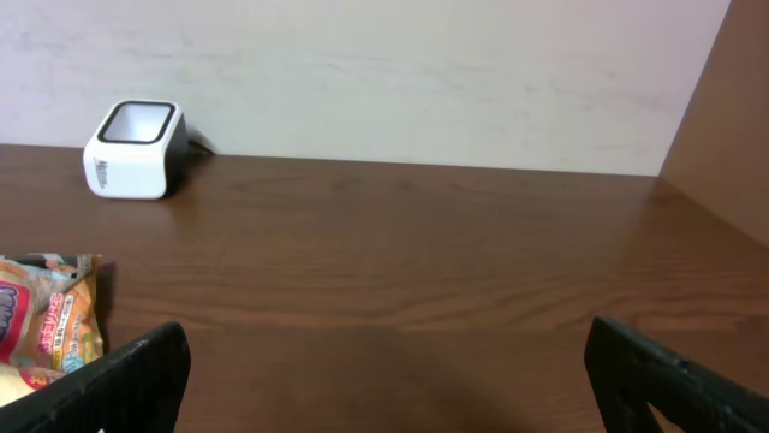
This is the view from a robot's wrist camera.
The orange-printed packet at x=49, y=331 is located 27 centimetres from the end effector's fingertips.
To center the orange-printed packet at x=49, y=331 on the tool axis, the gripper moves 22 centimetres left and 11 centimetres down.
